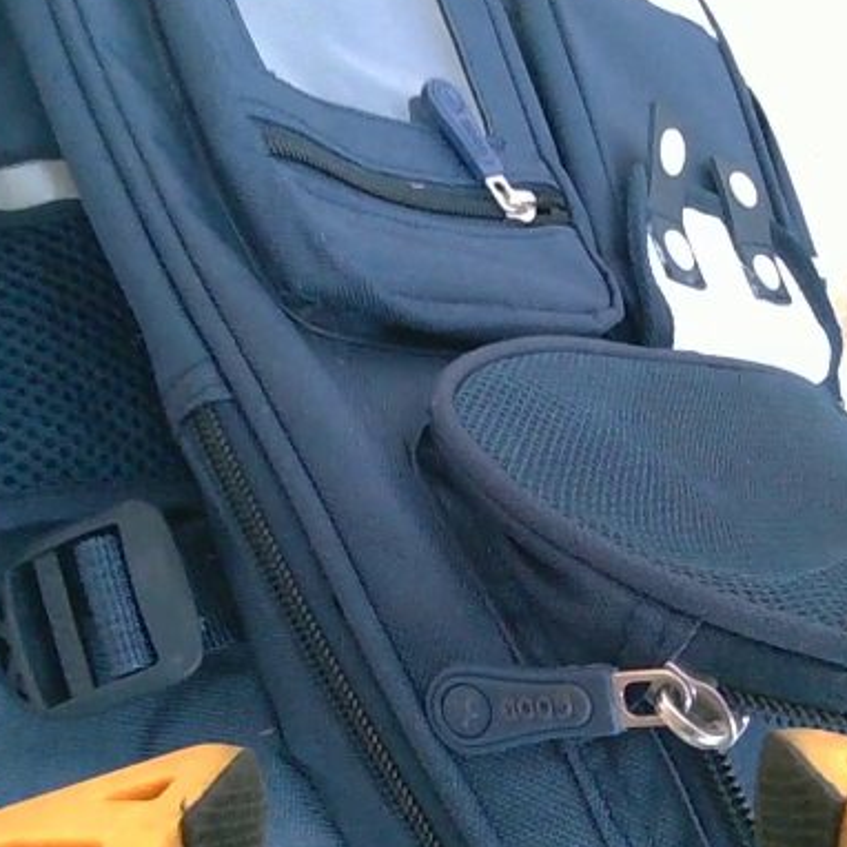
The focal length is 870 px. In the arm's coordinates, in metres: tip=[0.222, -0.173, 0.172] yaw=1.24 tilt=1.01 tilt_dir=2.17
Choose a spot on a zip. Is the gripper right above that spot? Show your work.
Zip: pixel (225, 464)
Where the gripper would land: (125, 744)
Error right in the picture ≈ -0.004 m
Error up in the picture ≈ 0.047 m
Picture right, in the arm's axes = (cos(yaw), sin(yaw)) = (cos(1.24), sin(1.24)) = (0.325, 0.946)
Picture up, in the arm's axes = (-sin(yaw), cos(yaw)) = (-0.946, 0.325)
Move = error right * picture right + error up * picture up = -0.004 * (0.325, 0.946) + 0.047 * (-0.946, 0.325) = (-0.046, 0.011) m
Target = tip + move = (0.222, -0.173) + (-0.046, 0.011) = (0.176, -0.162) m
Distance to move = sqrt((-0.046)^2 + 0.011^2) = 0.047 m
Lined up (within 0.02 m)? 0.047 >= 0.02, so no
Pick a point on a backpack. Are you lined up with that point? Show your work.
Backpack: pixel (264, 284)
Where the gripper would land: (125, 744)
Error right in the picture ≈ 0.000 m
Error up in the picture ≈ 0.083 m
Picture right, in the arm's axes = (cos(yaw), sin(yaw)) = (cos(1.24), sin(1.24)) = (0.325, 0.946)
Picture up, in the arm's axes = (-sin(yaw), cos(yaw)) = (-0.946, 0.325)
Move = error right * picture right + error up * picture up = 0.000 * (0.325, 0.946) + 0.083 * (-0.946, 0.325) = (-0.079, 0.027) m
Target = tip + move = (0.222, -0.173) + (-0.079, 0.027) = (0.143, -0.146) m
Distance to move = sqrt((-0.079)^2 + 0.027^2) = 0.083 m
Lined up (within 0.02 m)? 0.083 >= 0.02, so no
